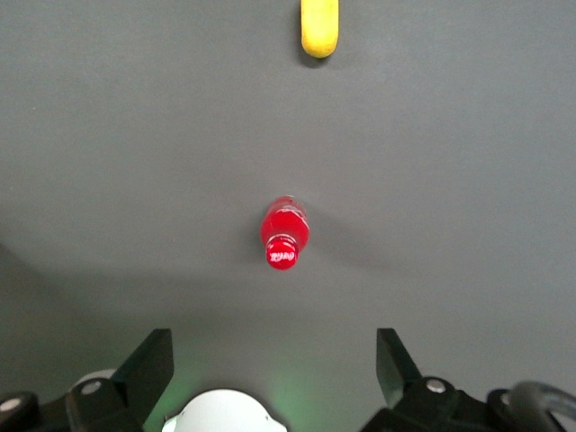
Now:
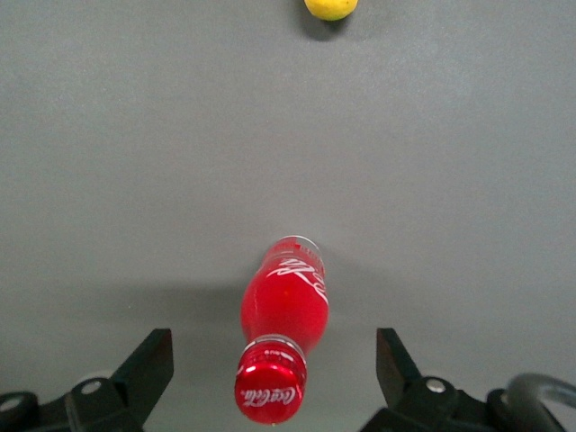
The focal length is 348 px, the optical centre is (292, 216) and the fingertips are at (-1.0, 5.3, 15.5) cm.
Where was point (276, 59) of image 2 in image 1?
[281, 78]
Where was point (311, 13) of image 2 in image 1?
[306, 52]
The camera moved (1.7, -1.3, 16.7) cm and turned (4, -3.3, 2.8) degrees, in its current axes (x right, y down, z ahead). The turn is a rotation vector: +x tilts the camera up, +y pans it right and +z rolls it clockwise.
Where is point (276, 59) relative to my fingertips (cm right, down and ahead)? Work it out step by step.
In image 1: (281, 78)
Lens distortion: small
Without the rotation = (281, 78) rotated by (-4, 3.3, -2.8) degrees = (295, 106)
Disparity in y = 106 - 59 = 47 px
Pixels from centre = 106 - 216 = -110 px
Depth = (focal length * move down - pixels from centre * move ahead) / disparity = (348 * (-1.3) - (-110) * 16.7) / 47 = (-452.4 - (-1837)) / 47 = 1384.6 / 47 = 29.5 cm
Right of the camera = (x - centre x) * depth / focal length = (276 - 292) * 29.5 / 348 = -1.4 cm
Down from the camera = (y - centre y) * depth / focal length = (59 - 216) * 29.5 / 348 = -13.3 cm
Offset = (right, down, depth) - fingertips = (-1.4, -13.3, 29.5) - (-1.0, 5.3, 15.5) = (-0.4, -18.6, 14.0) cm
Between the fingers? no
